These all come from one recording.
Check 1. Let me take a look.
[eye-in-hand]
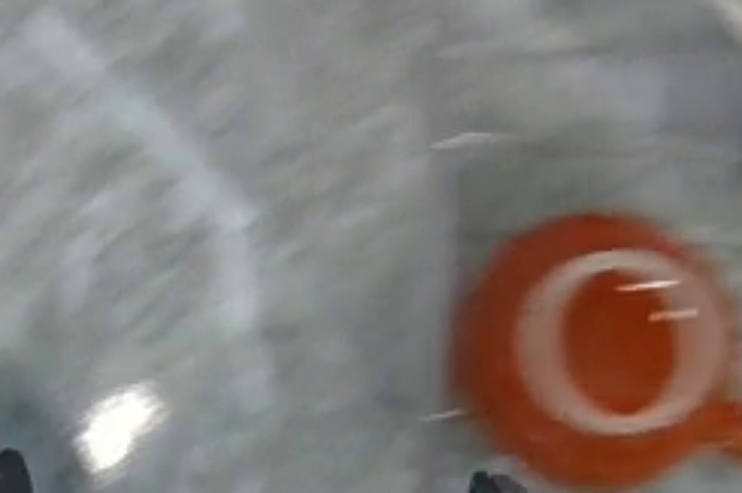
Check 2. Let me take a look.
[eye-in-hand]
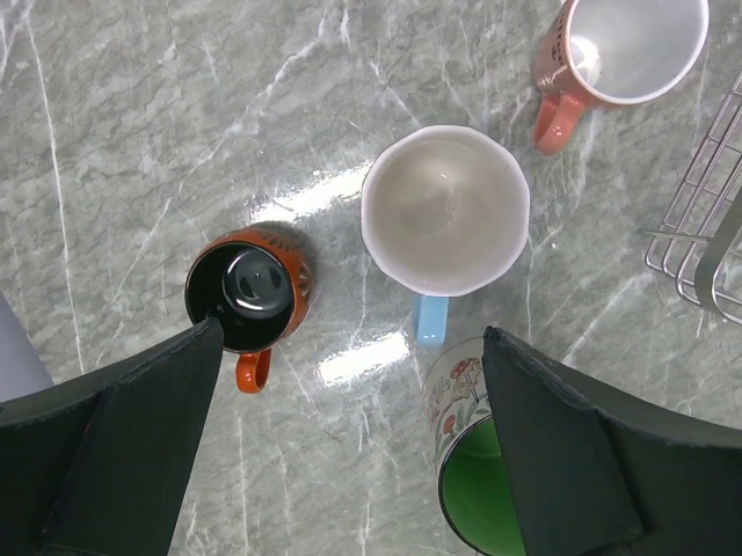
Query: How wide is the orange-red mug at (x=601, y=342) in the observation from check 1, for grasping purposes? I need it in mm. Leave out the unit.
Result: 77
